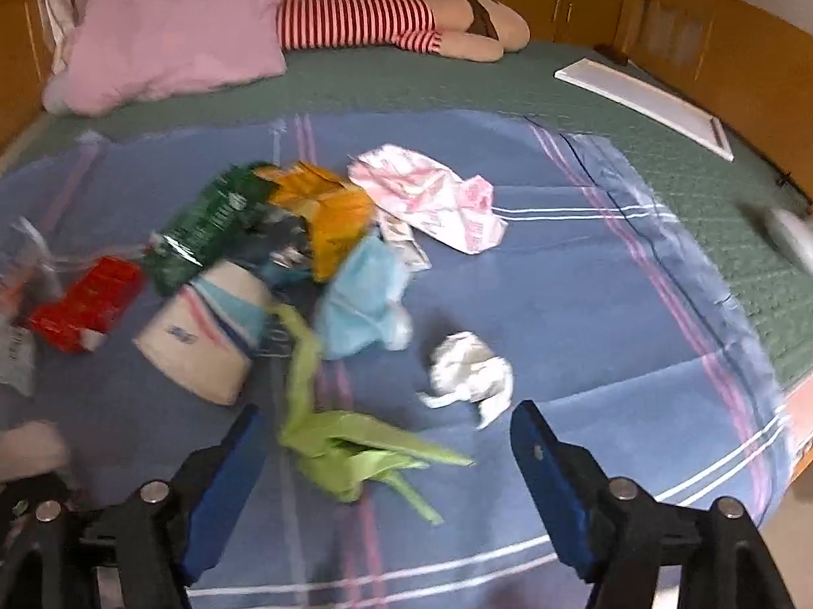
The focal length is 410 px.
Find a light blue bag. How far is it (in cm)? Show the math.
Position in the image: (364, 297)
Edge pixels: (361, 241), (362, 349)
Apparent size = √((362 − 361)² + (349 − 241)²) = 108 px
Real size ≈ 7.2 cm
Depth = focal length × real size ÷ apparent size = 410 × 7.2 ÷ 108 = 27.3 cm
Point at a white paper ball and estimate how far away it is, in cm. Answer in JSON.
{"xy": [469, 373], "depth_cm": 24.9}
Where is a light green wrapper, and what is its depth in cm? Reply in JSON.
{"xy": [356, 449], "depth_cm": 21.1}
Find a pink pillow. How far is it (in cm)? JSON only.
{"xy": [172, 40], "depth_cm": 62.1}
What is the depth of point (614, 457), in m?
0.24
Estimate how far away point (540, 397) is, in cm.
26.8
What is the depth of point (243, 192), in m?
0.27
